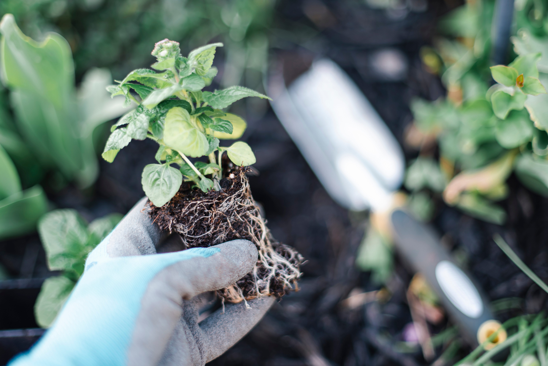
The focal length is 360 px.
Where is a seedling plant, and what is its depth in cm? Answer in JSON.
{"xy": [199, 181], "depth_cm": 19.9}
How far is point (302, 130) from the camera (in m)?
0.421
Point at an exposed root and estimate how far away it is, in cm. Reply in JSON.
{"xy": [231, 226], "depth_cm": 20.4}
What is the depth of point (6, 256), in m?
0.337
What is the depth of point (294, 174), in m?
0.428
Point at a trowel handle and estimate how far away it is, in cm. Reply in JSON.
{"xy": [442, 274], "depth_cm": 29.7}
